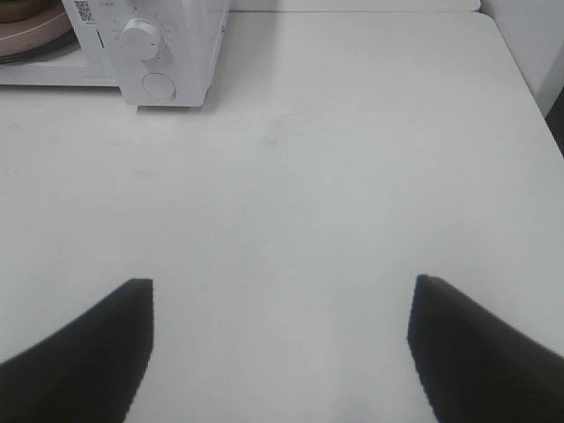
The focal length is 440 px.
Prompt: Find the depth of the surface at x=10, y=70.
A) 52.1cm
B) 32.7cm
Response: A)

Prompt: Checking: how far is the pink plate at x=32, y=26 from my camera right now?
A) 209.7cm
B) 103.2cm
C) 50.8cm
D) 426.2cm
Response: C)

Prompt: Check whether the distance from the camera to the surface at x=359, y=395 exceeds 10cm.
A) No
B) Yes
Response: B)

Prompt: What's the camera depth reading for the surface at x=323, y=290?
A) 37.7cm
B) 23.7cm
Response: A)

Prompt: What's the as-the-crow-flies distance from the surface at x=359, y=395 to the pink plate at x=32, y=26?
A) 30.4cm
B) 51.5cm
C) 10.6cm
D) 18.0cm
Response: B)

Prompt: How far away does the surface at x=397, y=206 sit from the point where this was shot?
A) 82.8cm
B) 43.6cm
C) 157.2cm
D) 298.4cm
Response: B)

